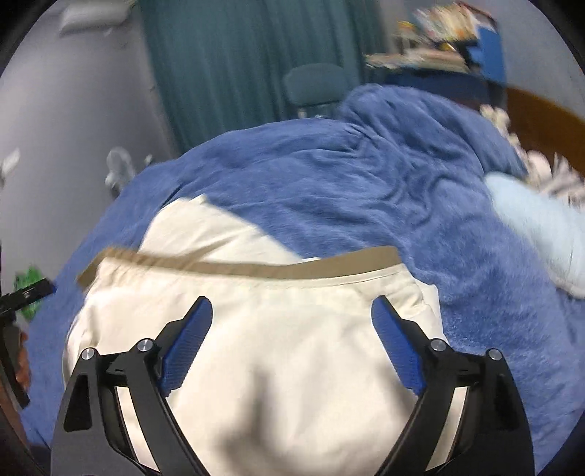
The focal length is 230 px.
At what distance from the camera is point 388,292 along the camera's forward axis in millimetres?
204

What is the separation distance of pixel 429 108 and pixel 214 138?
74.0 cm

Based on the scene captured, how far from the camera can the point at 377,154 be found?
0.547 metres

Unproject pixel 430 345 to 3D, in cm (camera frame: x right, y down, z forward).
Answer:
(5.1, 3.9, 6.7)

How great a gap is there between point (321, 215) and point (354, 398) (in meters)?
0.343

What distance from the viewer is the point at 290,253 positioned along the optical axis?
0.919ft

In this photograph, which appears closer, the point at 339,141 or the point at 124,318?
the point at 124,318

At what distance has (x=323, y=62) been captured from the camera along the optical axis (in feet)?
4.968

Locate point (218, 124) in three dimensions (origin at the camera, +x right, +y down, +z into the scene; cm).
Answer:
(-77.1, -118.5, 201.2)

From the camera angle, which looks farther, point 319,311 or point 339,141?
point 339,141

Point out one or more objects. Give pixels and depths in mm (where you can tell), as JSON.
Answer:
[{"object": "tan band", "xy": [300, 269]}, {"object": "striped pillow", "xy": [556, 176]}, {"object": "chair", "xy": [314, 88], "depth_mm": 1036}, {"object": "light blue pillow", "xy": [538, 227]}]

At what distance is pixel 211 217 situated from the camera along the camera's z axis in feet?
0.981

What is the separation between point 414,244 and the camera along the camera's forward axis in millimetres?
351

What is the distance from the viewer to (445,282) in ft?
0.896

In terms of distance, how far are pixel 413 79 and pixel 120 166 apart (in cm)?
215.9

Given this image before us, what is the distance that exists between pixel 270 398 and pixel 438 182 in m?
0.481

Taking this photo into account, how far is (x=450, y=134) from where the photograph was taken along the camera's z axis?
0.420 m
